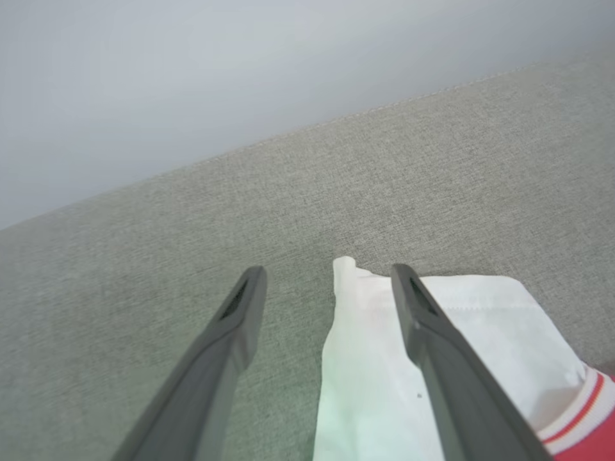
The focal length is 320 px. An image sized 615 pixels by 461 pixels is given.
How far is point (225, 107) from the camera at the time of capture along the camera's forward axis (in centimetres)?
32.8

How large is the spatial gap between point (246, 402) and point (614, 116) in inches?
13.29

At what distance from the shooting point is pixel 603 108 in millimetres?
222

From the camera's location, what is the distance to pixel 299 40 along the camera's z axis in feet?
0.890

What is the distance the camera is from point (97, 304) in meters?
0.208

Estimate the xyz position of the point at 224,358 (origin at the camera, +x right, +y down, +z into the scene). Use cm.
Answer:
(-1.9, 2.9, 7.4)

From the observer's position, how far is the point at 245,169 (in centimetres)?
23.6

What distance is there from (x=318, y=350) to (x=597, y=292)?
170mm

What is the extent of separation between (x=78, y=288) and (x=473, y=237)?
10.14 inches

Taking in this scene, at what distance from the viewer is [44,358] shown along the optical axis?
7.83 inches

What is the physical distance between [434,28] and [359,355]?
0.299 meters

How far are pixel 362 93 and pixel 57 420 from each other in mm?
368

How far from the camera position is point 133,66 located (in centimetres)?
26.6

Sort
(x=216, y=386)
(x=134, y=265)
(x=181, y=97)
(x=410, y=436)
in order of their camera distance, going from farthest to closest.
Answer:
1. (x=181, y=97)
2. (x=134, y=265)
3. (x=410, y=436)
4. (x=216, y=386)

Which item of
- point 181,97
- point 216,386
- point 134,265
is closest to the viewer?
point 216,386

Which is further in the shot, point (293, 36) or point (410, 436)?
point (293, 36)

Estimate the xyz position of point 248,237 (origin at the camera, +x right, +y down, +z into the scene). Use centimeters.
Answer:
(-4.0, 0.5, 21.3)

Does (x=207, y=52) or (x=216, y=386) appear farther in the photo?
(x=207, y=52)

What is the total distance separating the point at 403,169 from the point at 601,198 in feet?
0.447

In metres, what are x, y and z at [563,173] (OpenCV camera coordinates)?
(0.181, -0.041, 0.205)

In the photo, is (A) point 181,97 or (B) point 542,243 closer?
(B) point 542,243

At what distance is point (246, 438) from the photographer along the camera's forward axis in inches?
6.68

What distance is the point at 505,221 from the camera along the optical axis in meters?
0.196
